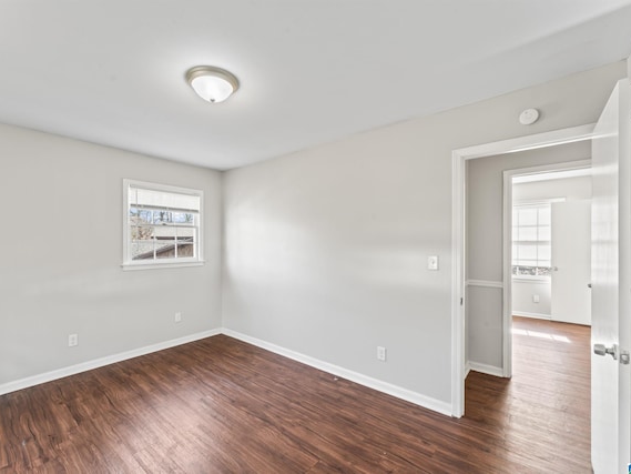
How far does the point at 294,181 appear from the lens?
143 inches

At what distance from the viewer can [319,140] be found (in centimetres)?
325

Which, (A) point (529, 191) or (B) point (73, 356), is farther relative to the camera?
(A) point (529, 191)

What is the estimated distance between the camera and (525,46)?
1746 mm

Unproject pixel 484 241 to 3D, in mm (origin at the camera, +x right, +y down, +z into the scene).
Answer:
(1938, 49, 3509)

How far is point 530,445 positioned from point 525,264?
15.4 feet

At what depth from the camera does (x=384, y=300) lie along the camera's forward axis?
9.46 ft

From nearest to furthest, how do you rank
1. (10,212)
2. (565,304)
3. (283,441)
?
(283,441) < (10,212) < (565,304)

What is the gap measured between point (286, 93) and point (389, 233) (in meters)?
1.54

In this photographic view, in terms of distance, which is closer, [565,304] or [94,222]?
[94,222]

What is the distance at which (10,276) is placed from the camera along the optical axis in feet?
8.65

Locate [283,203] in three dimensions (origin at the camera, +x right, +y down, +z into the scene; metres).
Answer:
(-0.43, -0.43, 3.74)

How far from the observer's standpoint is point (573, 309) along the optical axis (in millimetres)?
5157

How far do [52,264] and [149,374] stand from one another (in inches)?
59.9

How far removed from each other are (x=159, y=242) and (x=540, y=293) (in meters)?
6.51

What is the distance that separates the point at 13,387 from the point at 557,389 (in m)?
5.16

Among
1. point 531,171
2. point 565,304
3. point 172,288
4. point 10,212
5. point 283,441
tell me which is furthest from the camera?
point 565,304

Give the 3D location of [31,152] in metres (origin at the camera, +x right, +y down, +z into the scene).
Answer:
(-2.83, -0.84, 2.76)

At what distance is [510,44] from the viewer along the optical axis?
1735 millimetres

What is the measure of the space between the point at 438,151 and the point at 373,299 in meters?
1.49

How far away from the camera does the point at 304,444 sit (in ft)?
6.77

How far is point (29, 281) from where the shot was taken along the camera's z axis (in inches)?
108
